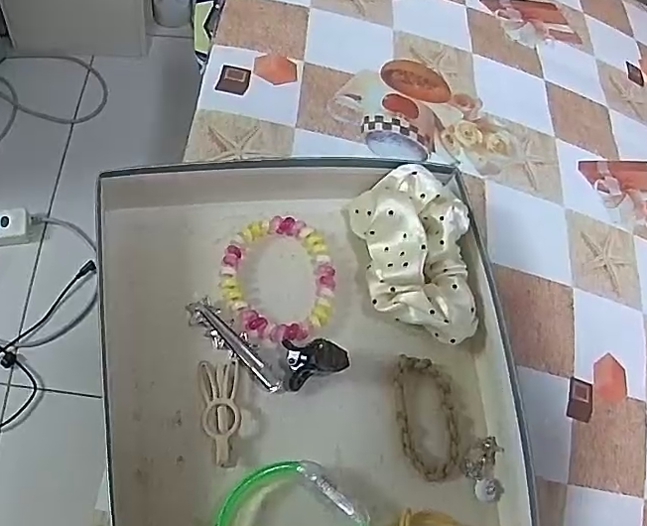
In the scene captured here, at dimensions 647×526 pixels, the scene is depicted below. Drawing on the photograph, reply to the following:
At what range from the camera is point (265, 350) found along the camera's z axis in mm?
318

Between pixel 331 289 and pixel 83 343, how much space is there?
0.65 metres

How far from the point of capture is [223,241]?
0.35 meters

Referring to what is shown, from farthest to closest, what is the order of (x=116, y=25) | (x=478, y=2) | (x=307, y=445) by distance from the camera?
(x=116, y=25) → (x=478, y=2) → (x=307, y=445)

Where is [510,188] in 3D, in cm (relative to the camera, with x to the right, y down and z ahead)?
(13.4, -5.6, 42.2)

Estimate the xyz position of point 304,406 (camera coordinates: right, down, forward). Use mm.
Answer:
(-9, 74, 311)

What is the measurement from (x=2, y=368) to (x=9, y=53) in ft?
2.21

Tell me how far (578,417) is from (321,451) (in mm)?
173

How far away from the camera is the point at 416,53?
463 millimetres

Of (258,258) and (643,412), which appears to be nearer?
(258,258)

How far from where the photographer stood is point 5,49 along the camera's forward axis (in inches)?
41.55

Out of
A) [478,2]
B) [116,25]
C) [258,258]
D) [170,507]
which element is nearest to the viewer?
[170,507]

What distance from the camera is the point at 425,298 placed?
325 mm

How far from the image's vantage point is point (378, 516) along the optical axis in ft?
0.97

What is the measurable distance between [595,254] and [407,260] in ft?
0.60

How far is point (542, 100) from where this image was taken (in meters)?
0.47

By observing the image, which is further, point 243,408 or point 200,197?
point 200,197

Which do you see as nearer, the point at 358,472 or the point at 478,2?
the point at 358,472

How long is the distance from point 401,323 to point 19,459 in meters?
0.68

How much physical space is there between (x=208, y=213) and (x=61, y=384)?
608mm

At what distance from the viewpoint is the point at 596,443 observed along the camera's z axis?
0.35 metres

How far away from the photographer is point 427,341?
0.35 meters

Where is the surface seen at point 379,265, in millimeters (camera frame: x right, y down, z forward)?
(30, 1, 328)
